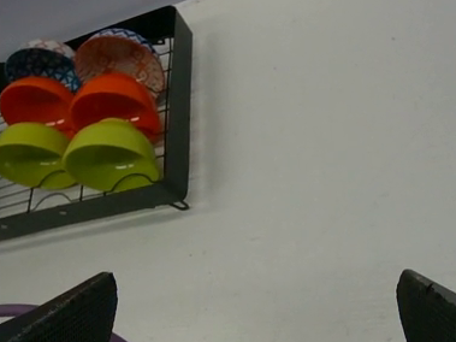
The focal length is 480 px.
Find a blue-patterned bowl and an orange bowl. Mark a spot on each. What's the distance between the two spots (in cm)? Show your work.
Blue-patterned bowl: at (43, 58), depth ≈ 63.7 cm
Orange bowl: at (113, 94), depth ≈ 55.0 cm
Offset across the image ≈ 14.2 cm
Depth offset = 63.7 - 55.0 = 8.7 cm
Distance = √(offset across the image² + depth offset²) = √(14.2² + 8.7²) = 16.7 cm
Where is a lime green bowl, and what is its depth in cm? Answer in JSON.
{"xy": [25, 154], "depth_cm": 61.3}
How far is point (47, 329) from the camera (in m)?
0.10
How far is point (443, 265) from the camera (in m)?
0.45
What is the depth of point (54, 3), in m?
0.76
